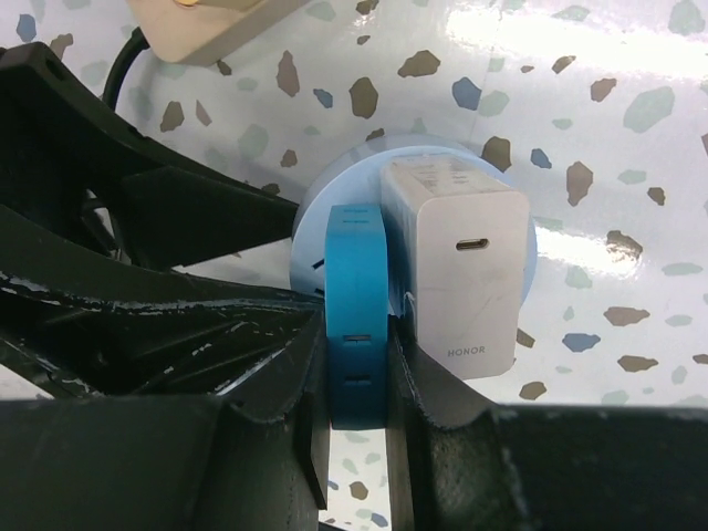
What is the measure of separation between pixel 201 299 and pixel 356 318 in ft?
0.172

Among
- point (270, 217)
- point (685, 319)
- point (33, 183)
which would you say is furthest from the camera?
point (685, 319)

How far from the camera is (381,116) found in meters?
0.216

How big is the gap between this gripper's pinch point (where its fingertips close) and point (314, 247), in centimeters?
3.5

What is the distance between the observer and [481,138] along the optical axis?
209mm

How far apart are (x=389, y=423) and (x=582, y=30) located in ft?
0.590

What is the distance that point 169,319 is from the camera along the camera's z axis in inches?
5.38

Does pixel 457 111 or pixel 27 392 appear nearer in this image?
pixel 457 111

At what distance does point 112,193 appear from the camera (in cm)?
17.0

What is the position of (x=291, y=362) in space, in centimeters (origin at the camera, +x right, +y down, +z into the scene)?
(-1.6, 2.1, 10.0)

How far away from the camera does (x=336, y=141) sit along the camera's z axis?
226mm

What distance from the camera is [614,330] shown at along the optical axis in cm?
23.2

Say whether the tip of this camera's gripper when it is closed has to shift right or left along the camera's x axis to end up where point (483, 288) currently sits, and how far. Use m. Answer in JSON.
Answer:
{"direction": "right", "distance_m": 0.033}

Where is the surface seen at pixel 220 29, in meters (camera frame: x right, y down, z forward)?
(-0.062, -0.107, 0.189)

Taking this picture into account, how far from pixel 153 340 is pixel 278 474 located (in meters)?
0.096

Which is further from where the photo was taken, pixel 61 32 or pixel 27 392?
pixel 27 392

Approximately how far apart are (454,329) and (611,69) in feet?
0.492

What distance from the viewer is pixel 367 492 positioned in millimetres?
326

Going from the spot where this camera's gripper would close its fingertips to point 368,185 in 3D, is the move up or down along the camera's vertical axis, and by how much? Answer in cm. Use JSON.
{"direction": "up", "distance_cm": 4.9}

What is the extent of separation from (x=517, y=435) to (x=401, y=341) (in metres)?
0.079

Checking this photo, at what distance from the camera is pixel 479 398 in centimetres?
7.8

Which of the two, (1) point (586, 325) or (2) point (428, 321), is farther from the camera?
(1) point (586, 325)

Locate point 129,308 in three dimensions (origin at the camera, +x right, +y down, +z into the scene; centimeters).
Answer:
(-6.3, 1.0, 11.7)

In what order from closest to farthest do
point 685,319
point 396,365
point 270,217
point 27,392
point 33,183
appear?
1. point 396,365
2. point 33,183
3. point 270,217
4. point 685,319
5. point 27,392

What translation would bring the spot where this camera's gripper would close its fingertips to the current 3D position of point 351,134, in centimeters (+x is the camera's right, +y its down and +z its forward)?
(-0.5, -8.9, 7.3)

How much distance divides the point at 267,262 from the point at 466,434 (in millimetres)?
233

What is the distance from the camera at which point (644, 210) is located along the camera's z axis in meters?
0.205
